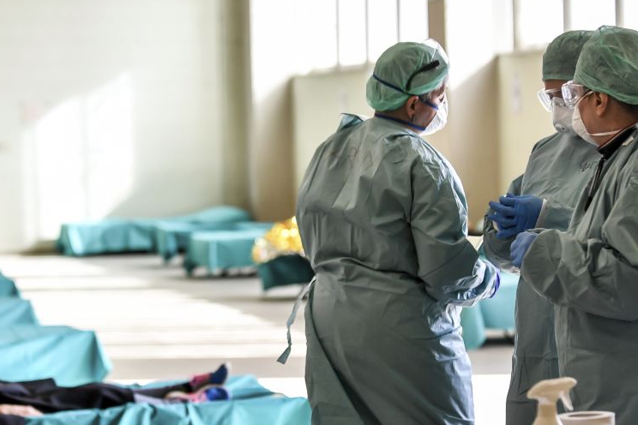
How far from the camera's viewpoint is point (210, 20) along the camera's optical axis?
17.9 meters

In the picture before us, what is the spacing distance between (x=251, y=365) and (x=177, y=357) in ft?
2.17

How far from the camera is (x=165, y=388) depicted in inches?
237

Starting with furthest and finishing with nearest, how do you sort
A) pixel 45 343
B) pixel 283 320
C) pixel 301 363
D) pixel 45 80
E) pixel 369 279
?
pixel 45 80
pixel 283 320
pixel 301 363
pixel 45 343
pixel 369 279

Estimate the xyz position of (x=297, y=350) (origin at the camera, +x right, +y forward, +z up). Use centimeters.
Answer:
(-15, 938, -96)

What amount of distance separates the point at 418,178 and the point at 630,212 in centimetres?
75

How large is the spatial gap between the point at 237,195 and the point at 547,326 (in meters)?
14.6

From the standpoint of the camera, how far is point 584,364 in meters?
3.05

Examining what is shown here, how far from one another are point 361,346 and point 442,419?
0.28 metres

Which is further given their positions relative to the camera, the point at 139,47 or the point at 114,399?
the point at 139,47

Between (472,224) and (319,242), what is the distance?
9.22 meters

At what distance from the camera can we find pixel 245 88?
17847 mm

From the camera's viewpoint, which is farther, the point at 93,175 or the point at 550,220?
the point at 93,175

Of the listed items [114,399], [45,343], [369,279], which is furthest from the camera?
[45,343]

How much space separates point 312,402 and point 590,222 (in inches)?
40.3

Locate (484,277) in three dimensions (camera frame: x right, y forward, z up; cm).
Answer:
(44, 361, -17)

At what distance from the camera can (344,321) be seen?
361 cm

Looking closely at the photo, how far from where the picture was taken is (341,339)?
362 cm

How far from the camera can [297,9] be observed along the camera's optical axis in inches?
686

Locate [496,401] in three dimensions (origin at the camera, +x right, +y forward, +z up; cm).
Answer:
(97, 748, -104)

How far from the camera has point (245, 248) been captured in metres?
14.2

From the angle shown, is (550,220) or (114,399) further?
(114,399)

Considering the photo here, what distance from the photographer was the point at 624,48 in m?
3.03
